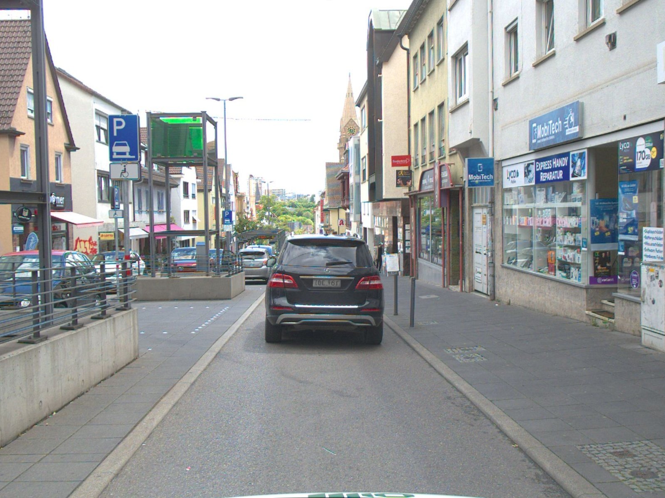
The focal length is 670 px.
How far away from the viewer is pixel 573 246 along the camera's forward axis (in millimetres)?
13004

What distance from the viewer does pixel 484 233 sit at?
1868 cm

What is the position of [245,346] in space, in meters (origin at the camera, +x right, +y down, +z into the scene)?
(-1.35, 1.43, 10.31)

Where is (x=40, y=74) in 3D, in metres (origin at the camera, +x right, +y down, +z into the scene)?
(-3.42, -1.96, 7.83)

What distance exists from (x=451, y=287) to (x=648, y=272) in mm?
13068

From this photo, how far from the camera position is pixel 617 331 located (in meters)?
10.4

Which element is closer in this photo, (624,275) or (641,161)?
(641,161)

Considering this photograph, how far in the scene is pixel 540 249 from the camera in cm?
1414

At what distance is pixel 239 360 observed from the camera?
29.8 feet

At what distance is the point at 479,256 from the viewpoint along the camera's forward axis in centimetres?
1927

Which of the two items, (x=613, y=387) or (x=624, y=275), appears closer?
(x=613, y=387)

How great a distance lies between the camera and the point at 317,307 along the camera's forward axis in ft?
32.2

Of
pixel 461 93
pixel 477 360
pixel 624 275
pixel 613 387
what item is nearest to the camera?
pixel 613 387

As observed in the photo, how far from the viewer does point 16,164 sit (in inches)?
1119

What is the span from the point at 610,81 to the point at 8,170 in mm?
24841

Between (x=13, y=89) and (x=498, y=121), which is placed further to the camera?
(x=13, y=89)

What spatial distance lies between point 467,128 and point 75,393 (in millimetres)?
13359

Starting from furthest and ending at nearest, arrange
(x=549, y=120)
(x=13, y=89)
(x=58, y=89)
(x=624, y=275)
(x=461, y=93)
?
(x=58, y=89) → (x=13, y=89) → (x=461, y=93) → (x=549, y=120) → (x=624, y=275)

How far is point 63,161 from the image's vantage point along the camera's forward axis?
33970mm

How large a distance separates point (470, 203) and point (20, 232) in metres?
19.2

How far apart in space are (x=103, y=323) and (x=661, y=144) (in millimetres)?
7636

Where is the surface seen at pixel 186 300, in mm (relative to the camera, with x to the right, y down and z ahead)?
(-4261, 1437, 19546)

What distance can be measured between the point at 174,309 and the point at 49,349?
1087 cm
